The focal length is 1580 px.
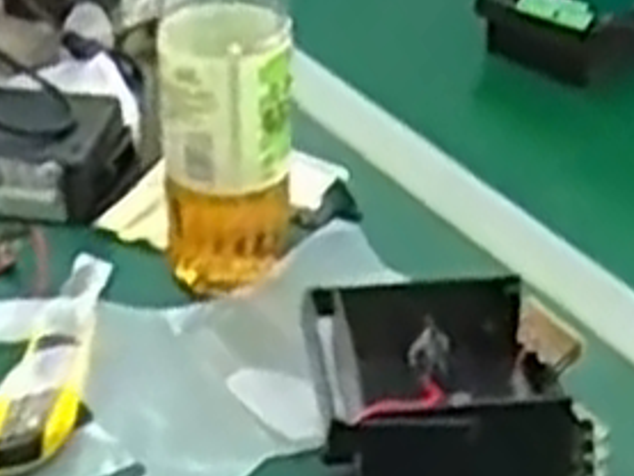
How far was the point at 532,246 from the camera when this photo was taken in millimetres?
782

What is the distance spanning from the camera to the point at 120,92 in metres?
0.907

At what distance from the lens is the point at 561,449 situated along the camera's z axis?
2.011 feet

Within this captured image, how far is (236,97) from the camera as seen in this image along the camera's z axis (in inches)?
28.83

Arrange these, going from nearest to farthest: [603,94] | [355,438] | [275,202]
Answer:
[355,438]
[275,202]
[603,94]

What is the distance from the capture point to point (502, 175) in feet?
3.496

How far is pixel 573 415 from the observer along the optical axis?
1.940 feet

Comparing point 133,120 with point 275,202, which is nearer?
point 275,202

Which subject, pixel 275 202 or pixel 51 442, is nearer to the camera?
pixel 51 442

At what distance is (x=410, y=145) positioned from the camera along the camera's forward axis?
77.9 centimetres

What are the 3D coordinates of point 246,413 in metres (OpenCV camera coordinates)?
(-0.031, 0.078, 0.699)

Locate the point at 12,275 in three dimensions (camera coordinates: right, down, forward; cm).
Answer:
(-15.0, 1.9, 77.8)

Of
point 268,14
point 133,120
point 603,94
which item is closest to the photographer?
point 268,14

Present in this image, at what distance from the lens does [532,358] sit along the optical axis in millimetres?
670

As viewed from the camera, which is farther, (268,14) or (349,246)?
(349,246)

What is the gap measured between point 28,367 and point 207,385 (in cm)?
8.1

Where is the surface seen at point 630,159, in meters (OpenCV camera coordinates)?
(0.212, -0.053, 1.079)

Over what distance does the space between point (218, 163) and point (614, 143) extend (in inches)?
16.02

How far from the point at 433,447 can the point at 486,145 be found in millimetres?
489

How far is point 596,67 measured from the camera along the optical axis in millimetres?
1030

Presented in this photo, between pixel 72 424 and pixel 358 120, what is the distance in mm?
202

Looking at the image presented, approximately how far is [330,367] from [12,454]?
0.140 metres

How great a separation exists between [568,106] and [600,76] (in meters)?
0.029
